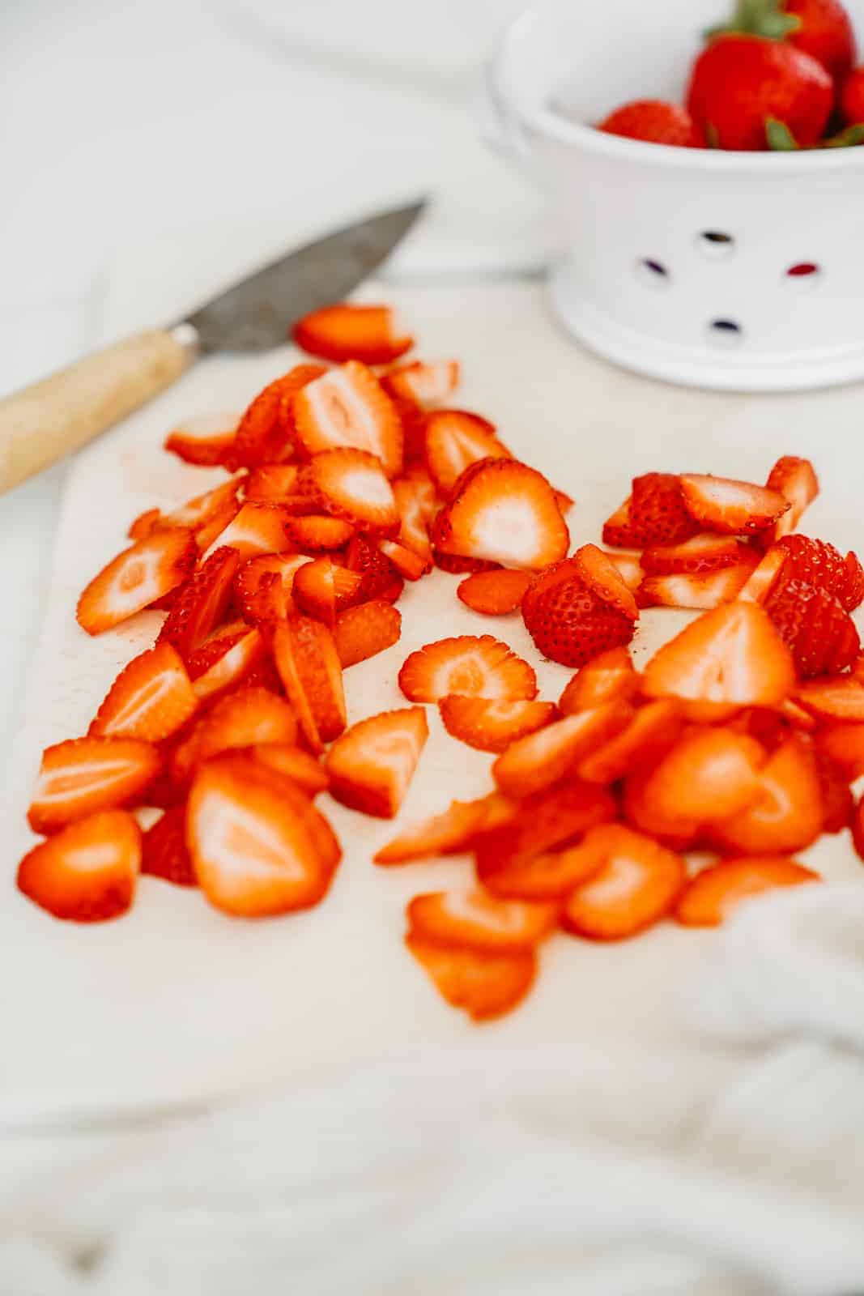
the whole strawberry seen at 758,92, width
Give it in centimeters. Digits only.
3.6
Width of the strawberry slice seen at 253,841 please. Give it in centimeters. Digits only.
3.2
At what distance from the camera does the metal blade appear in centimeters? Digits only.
57.2
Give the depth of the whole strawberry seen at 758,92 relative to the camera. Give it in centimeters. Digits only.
53.0
